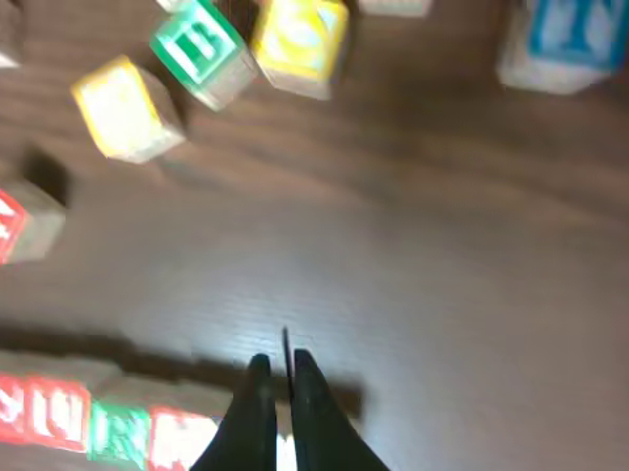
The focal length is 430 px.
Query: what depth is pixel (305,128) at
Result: 19.8 cm
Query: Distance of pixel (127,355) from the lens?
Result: 21.1 cm
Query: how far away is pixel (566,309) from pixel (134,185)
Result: 20.7 cm
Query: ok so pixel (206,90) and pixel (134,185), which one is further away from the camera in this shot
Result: pixel (134,185)
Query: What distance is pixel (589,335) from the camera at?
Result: 19.4 cm
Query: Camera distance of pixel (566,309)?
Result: 19.4 cm
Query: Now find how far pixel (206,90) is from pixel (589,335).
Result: 19.4 cm
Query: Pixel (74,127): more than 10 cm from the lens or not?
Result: yes
